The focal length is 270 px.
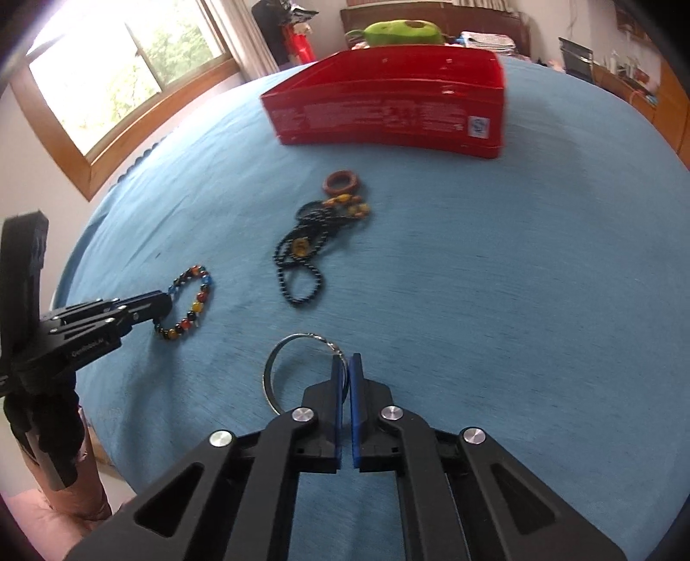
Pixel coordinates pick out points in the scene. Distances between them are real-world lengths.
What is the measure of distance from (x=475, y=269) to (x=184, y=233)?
26.8 cm

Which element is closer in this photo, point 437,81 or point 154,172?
point 437,81

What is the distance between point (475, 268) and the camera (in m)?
0.143

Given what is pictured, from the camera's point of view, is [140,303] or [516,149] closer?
[140,303]

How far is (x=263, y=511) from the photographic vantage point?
0.041 meters

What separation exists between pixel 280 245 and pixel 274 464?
0.501 ft

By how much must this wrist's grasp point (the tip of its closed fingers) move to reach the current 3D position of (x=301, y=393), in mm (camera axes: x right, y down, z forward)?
(-24, 16, 5)

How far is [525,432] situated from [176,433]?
0.689 ft

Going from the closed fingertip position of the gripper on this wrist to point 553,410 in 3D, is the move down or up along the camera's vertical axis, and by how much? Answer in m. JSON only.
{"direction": "down", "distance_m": 0.023}

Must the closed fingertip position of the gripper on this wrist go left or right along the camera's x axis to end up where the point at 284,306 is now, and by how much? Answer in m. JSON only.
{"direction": "left", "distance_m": 0.039}

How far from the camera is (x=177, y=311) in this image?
18.7 cm

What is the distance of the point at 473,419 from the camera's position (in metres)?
0.107

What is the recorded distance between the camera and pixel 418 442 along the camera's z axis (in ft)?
0.210

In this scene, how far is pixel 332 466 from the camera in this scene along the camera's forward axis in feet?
0.218

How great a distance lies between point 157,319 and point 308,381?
0.475 ft

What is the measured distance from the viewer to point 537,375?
0.347 feet

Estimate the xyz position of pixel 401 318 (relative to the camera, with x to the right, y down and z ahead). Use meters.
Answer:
(0.031, 0.013, 0.140)

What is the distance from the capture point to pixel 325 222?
0.178 meters

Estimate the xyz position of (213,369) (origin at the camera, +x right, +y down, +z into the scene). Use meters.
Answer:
(-0.086, 0.049, 0.154)

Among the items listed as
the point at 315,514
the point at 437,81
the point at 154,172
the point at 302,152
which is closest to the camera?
the point at 315,514

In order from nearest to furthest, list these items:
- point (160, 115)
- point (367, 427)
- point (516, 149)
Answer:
point (367, 427) < point (516, 149) < point (160, 115)

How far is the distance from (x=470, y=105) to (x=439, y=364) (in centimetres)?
19.1

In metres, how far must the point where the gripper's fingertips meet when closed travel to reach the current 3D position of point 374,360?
0.015

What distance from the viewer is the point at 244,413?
0.443 ft

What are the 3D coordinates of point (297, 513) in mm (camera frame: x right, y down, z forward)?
(-25, 114, 101)

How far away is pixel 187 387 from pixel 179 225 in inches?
7.39

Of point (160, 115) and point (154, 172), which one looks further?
point (160, 115)
